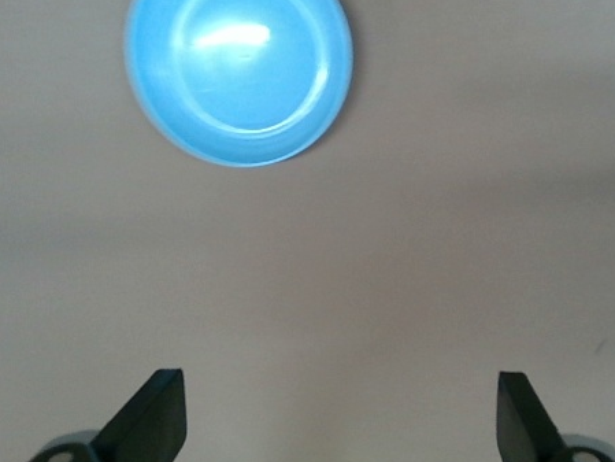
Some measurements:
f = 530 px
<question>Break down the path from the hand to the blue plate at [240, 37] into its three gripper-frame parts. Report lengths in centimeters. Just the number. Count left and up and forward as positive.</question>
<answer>+11.3, +18.2, +33.8</answer>
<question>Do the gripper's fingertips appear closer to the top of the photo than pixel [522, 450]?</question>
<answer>yes</answer>
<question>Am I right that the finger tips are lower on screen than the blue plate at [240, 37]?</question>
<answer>yes</answer>
